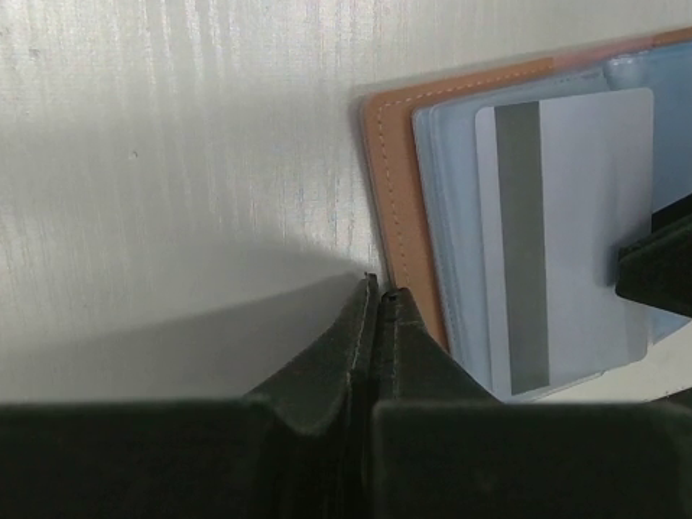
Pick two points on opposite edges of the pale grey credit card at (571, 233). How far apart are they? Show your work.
Physical span ≈ 8.4 cm
Endpoints: (563, 99), (580, 378)
Span in the image = sqrt((580 - 563)^2 + (378 - 99)^2) = 280 px
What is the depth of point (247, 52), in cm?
12.4
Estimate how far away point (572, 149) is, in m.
0.15
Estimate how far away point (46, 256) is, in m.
0.11
